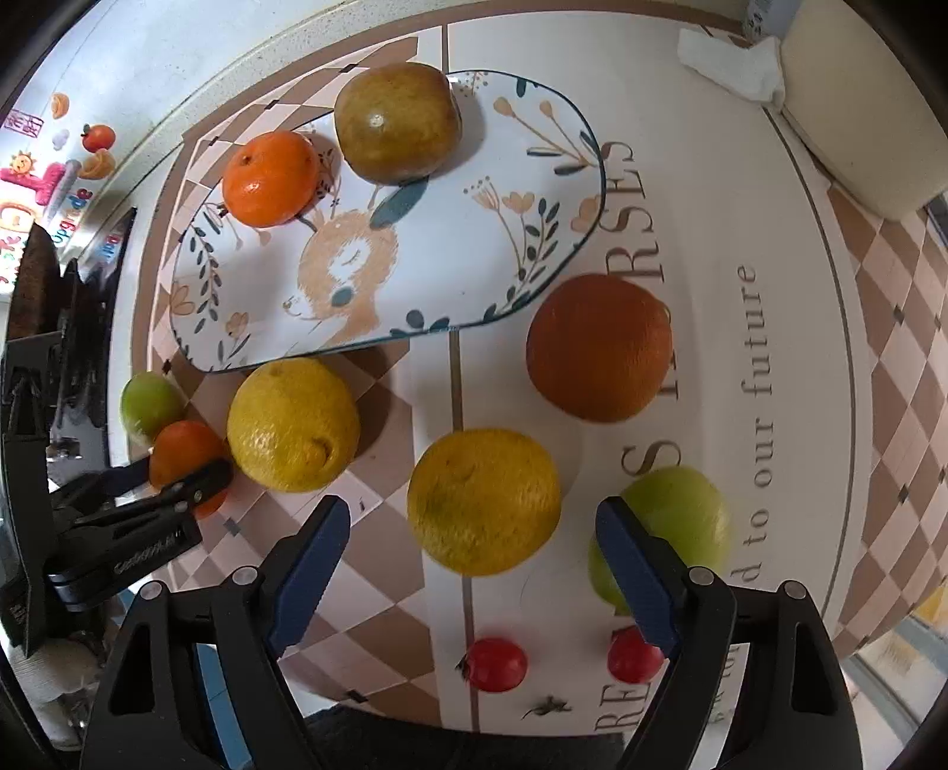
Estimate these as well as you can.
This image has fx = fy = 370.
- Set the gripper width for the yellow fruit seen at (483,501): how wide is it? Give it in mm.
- 55 millimeters
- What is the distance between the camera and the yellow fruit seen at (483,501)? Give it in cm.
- 11.5 centimeters
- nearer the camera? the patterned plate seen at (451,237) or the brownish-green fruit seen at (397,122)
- the brownish-green fruit
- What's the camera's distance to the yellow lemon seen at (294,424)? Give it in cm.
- 12.9 centimeters
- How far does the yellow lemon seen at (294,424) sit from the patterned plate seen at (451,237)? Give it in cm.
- 11.0 centimeters
